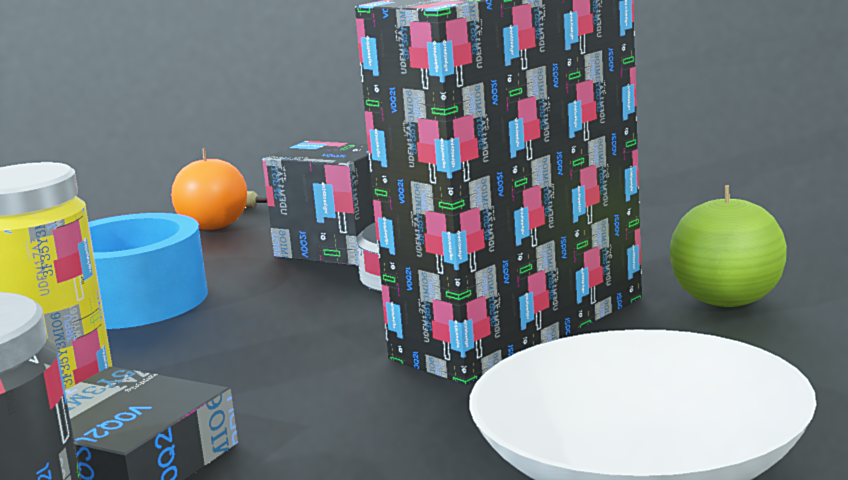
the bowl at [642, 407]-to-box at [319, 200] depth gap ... 26.8cm
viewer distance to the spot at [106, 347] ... 67.9cm
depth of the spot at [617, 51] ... 73.0cm
